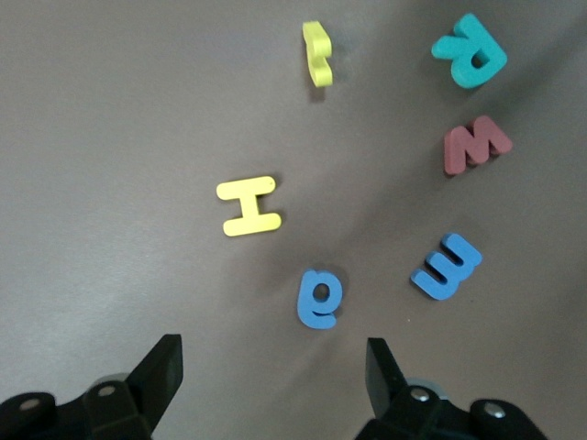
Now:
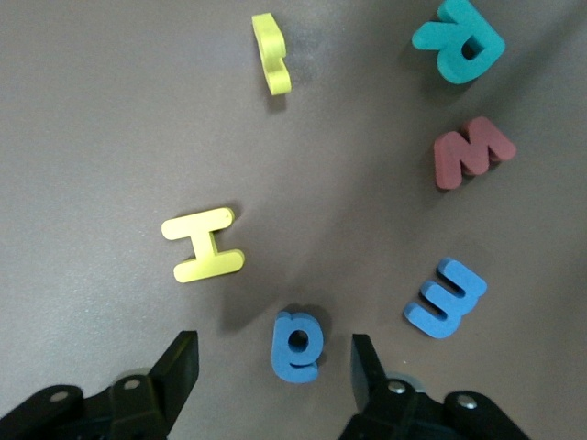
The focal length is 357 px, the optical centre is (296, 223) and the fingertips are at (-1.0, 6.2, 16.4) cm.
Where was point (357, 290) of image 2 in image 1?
[372, 254]
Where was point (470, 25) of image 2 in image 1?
[479, 40]
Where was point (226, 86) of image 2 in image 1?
[276, 78]
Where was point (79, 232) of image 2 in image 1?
[147, 190]
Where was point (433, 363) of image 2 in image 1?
[433, 322]
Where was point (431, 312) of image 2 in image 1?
[434, 276]
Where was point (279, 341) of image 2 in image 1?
[305, 291]
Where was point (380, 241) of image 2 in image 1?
[394, 215]
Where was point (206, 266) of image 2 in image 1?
[250, 224]
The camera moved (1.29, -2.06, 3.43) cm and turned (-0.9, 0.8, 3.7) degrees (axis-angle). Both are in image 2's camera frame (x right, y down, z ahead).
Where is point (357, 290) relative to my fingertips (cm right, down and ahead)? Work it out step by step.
Match in image 1: (372, 254)
Lens distortion: small
Without the rotation = (372, 254) rotated by (0.9, -0.8, -3.7) degrees = (368, 243)
Parallax in y = 243 - 290 = -47 px
Pixels from centre = 243 - 223 = 20 px
Depth = (focal length × move down - pixels from centre × move ahead) / parallax = (357 × (-2.06) - 20 × 3.43) / (-47) = (-735.42 - 68.6) / (-47) = -804.02 / (-47) = 17.1 cm
Right of the camera = (x - centre x) × depth / focal length = (357 - 296) × 17.1 / 357 = 2.9 cm
Down from the camera = (y - centre y) × depth / focal length = (290 - 223) × 17.1 / 357 = 3.2 cm
Offset = (right, down, depth) - fingertips = (2.9, 3.2, 17.1) - (-1.0, 6.2, 16.4) = (3.9, -3.0, 0.7) cm
Between the fingers? no
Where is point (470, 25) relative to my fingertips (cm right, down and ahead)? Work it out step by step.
Match in image 1: (479, 40)
Lens distortion: small
Without the rotation = (479, 40) rotated by (0.9, -0.8, -3.7) degrees = (462, 23)
Parallax in x = 462 - 470 = -8 px, too small to triangulate
Depth by eye ≈ 15.1 cm
Right of the camera = (x - centre x) × depth / focal length = (470 - 296) × 15.1 / 357 = 7.4 cm
Down from the camera = (y - centre y) × depth / focal length = (25 - 223) × 15.1 / 357 = -8.4 cm
Offset = (right, down, depth) - fingertips = (7.4, -8.4, 15.1) - (-1.0, 6.2, 16.4) = (8.4, -14.6, -1.3) cm
Between the fingers? no
